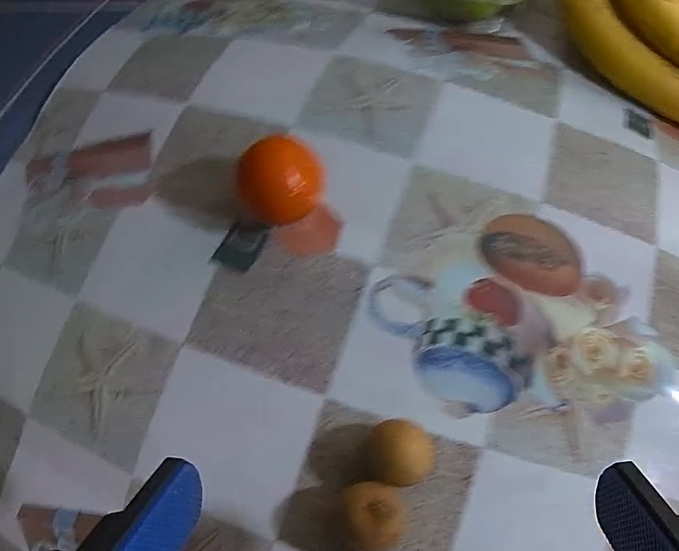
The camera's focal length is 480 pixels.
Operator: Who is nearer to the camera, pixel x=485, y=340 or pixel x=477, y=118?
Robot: pixel x=485, y=340
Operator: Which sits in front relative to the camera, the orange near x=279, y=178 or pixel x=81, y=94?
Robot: orange near x=279, y=178
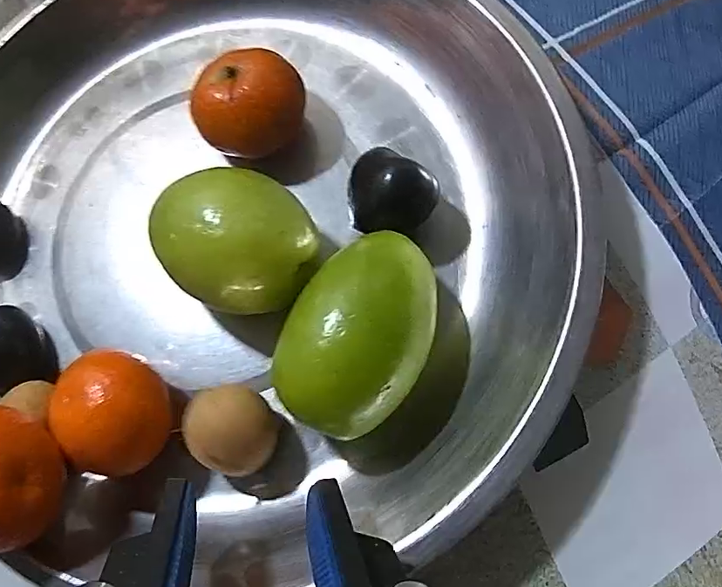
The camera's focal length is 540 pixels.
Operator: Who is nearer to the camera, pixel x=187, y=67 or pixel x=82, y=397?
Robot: pixel x=82, y=397
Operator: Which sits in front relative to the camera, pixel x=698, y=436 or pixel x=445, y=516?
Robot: pixel x=445, y=516
